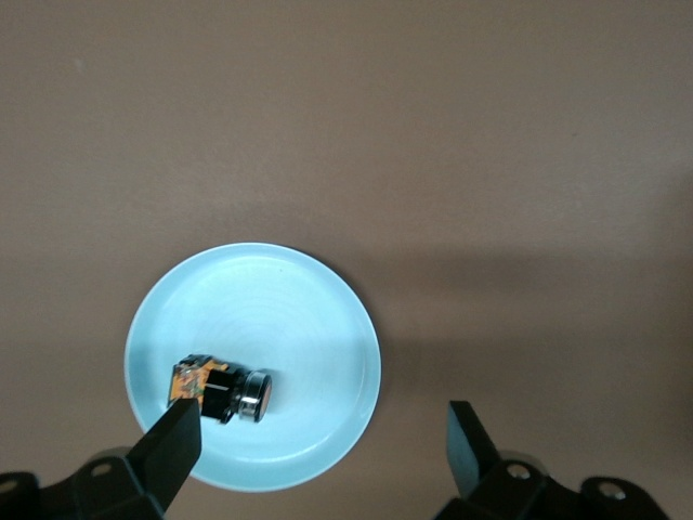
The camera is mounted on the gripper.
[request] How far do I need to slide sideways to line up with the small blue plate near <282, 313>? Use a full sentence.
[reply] The left/right gap between the gripper fingers and the small blue plate near <282, 313> measures 4.1cm to the left.
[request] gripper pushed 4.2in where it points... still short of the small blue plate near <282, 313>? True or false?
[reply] True.
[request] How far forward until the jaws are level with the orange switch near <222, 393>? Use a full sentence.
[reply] The approach-axis offset between the TCP and the orange switch near <222, 393> is 12.7cm.
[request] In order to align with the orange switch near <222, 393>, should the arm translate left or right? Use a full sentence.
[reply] With the gripper as reference, the orange switch near <222, 393> sits to the left.
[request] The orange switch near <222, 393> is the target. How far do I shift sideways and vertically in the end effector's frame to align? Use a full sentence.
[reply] The sideways and vertical offset from the gripper's axis to the orange switch near <222, 393> is 8.0cm to the left and 4.0cm down.
